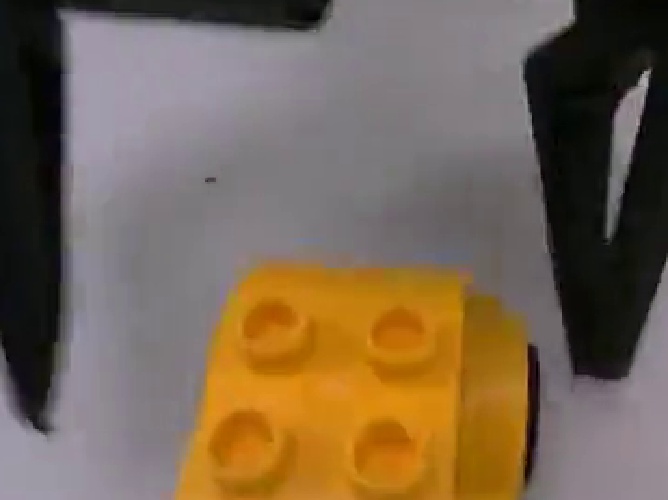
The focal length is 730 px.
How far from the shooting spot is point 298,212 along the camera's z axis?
0.631 ft

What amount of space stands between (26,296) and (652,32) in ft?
0.348

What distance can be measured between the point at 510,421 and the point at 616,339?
0.031 metres

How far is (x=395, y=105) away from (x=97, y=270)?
0.095 metres

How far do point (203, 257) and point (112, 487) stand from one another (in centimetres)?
6.0

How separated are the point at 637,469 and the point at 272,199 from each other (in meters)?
0.111

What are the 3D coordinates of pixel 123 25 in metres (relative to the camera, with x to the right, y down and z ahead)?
(-0.069, -0.075, 0.257)

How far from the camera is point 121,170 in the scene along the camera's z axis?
20.9 centimetres

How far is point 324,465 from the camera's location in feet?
0.291

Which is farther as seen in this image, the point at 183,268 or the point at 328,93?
the point at 328,93

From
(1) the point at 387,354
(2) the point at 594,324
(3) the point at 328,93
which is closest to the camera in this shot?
(1) the point at 387,354

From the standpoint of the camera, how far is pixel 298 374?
97 millimetres

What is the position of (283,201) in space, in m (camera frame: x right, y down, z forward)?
(-0.013, -0.012, 0.195)

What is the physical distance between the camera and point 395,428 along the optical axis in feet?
0.291

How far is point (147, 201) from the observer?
200mm

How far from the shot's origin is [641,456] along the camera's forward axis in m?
0.139

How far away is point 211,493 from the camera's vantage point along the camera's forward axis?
0.287 feet

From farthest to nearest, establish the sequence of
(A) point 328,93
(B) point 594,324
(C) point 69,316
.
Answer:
1. (A) point 328,93
2. (C) point 69,316
3. (B) point 594,324

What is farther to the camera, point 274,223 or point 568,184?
point 274,223

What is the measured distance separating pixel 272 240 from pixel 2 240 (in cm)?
9.0

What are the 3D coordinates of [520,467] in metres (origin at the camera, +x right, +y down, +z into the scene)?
(0.029, 0.034, 0.111)

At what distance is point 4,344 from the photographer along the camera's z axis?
10.5 cm

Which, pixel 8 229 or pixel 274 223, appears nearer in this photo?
pixel 8 229
